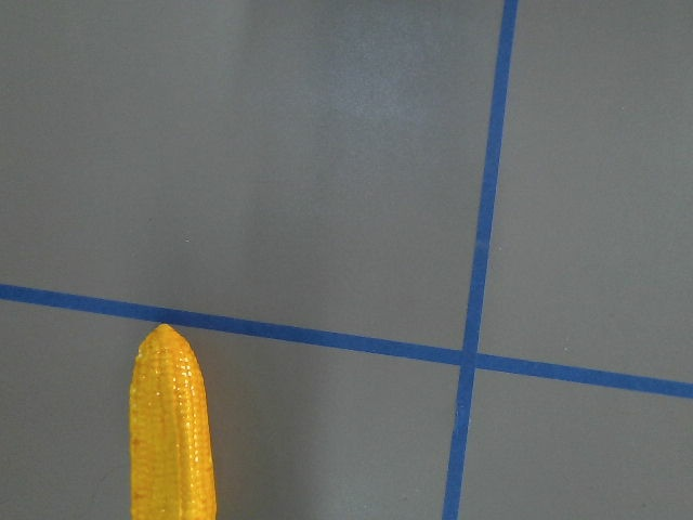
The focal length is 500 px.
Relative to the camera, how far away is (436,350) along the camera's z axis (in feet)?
1.097

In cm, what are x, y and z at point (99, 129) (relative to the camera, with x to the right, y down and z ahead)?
(-17.0, -8.9, 34.3)

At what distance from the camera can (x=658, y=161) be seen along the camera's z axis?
0.349 metres

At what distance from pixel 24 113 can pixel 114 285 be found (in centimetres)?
13.6

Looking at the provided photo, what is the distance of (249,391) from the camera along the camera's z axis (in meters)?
0.330

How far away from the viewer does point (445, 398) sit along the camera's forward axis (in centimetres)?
33.2

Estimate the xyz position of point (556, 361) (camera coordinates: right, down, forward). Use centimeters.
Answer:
(14.1, 6.9, 33.5)

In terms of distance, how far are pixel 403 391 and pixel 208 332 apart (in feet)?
0.445

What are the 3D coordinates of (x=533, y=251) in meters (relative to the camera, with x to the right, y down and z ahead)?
(0.128, -0.004, 0.342)

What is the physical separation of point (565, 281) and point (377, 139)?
0.529 feet

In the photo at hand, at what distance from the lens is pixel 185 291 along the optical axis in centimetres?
33.5

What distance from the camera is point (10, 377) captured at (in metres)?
0.327

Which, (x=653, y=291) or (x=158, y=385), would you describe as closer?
(x=158, y=385)

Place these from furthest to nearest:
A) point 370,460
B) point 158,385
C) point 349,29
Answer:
1. point 349,29
2. point 370,460
3. point 158,385

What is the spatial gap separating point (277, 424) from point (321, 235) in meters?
0.128

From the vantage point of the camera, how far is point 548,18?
0.358 m

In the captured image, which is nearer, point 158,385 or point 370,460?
point 158,385

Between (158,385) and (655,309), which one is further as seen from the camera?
(655,309)

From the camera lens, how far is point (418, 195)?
34.4 cm

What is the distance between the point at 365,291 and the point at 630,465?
21.0cm

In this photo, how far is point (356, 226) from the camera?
13.42 inches

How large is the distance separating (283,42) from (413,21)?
94 mm

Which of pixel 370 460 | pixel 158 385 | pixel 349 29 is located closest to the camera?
pixel 158 385
